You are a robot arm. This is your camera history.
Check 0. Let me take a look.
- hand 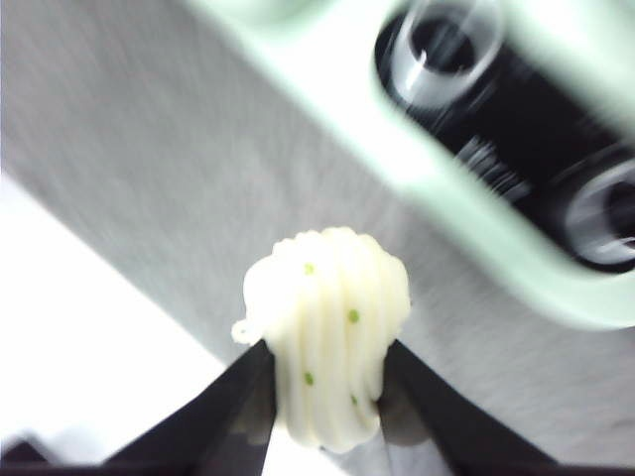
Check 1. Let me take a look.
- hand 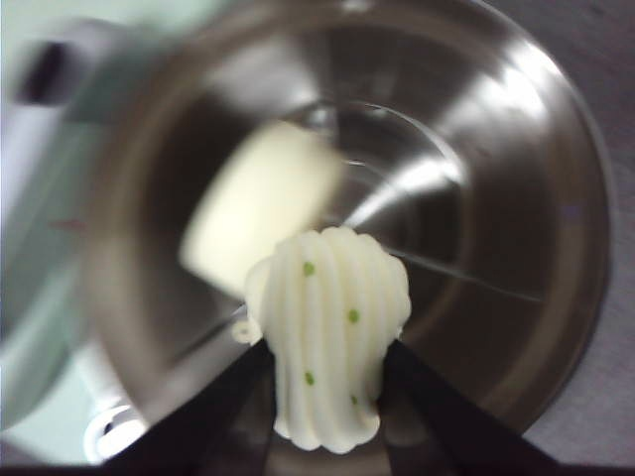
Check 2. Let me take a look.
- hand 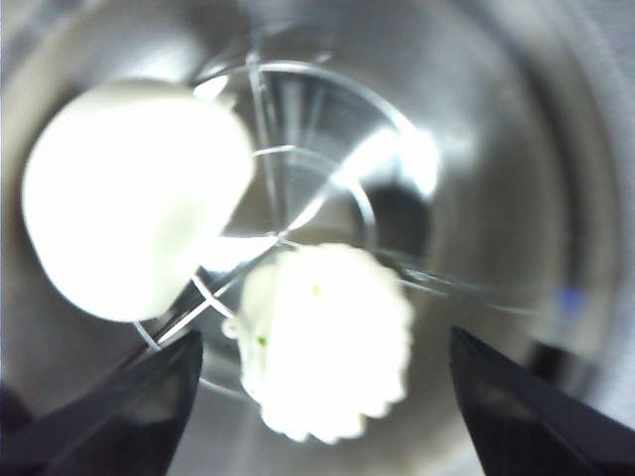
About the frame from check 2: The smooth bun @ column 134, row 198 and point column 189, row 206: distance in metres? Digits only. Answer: 0.015
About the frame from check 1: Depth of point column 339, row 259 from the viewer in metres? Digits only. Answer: 0.113
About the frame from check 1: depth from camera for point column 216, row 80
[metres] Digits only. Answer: 0.147
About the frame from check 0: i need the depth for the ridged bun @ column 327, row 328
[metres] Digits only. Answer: 0.105
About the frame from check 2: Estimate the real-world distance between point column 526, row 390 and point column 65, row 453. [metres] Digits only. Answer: 0.082
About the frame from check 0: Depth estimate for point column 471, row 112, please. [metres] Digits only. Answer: 0.173
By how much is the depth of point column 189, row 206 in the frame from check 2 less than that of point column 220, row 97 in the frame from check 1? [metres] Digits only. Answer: 0.024
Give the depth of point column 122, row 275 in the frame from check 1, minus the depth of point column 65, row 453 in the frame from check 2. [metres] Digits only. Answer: 0.070
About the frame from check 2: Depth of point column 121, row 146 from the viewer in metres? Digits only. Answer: 0.113
